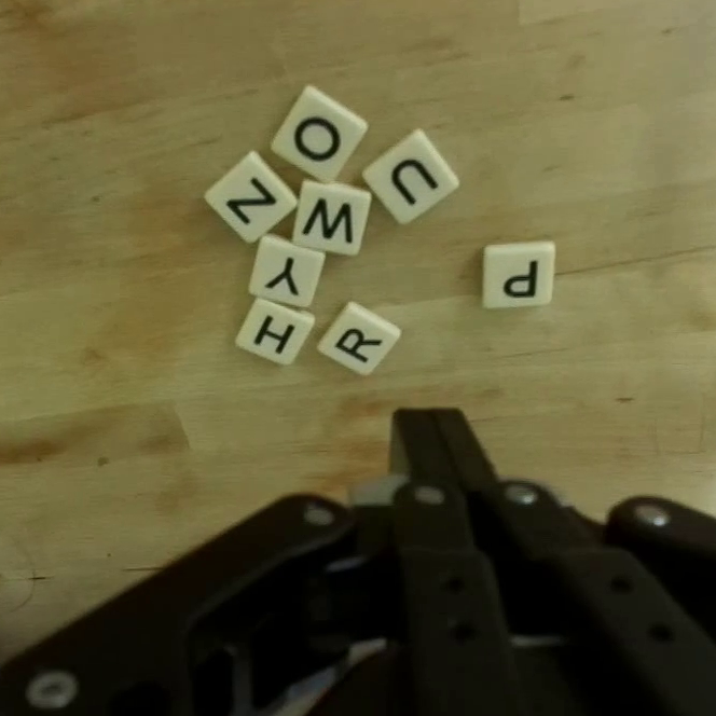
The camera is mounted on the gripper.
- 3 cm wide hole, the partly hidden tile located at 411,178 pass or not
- yes
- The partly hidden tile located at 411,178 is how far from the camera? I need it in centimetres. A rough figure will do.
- 21 cm
